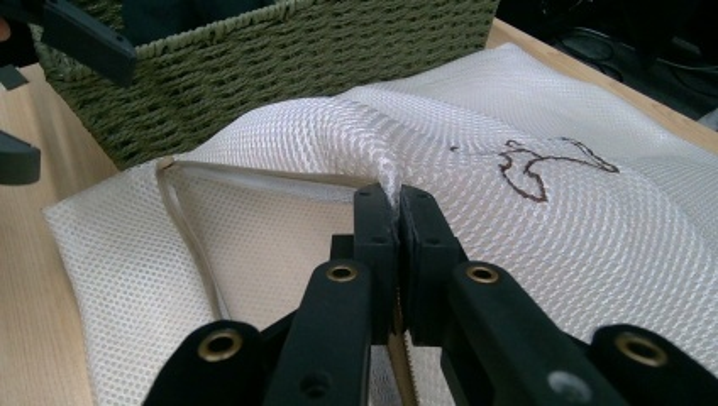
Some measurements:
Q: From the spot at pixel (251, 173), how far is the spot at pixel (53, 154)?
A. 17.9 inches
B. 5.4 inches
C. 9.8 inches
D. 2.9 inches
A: C.
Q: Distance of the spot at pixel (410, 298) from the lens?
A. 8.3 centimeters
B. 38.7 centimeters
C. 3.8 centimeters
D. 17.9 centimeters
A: A.
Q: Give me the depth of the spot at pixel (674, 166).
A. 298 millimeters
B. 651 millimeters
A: A.
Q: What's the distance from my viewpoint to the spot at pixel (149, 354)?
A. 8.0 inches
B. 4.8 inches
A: A.
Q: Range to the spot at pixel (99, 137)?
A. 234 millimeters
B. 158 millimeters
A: A.
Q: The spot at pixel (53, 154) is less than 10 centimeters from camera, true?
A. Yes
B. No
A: B.
